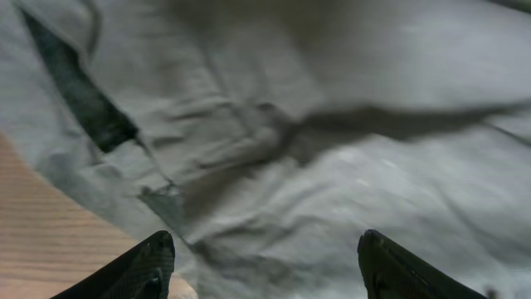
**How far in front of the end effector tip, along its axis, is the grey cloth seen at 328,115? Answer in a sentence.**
Moving straight along its axis, the tool tip reaches the level of the grey cloth seen at 328,115 after 7.2 cm.

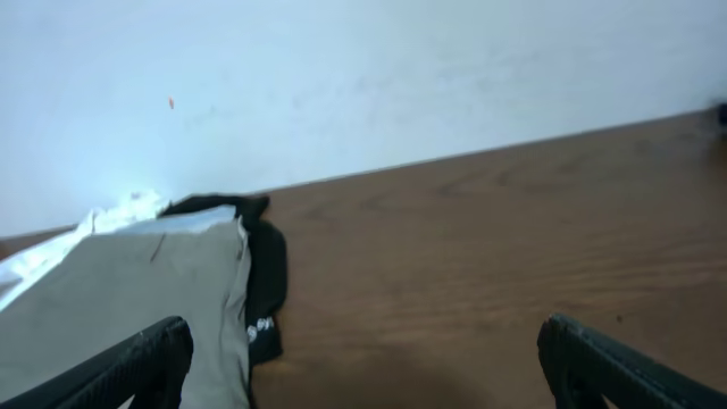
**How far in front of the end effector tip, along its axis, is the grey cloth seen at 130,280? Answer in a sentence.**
Moving straight along its axis, the tool tip reaches the level of the grey cloth seen at 130,280 after 25.5 cm.

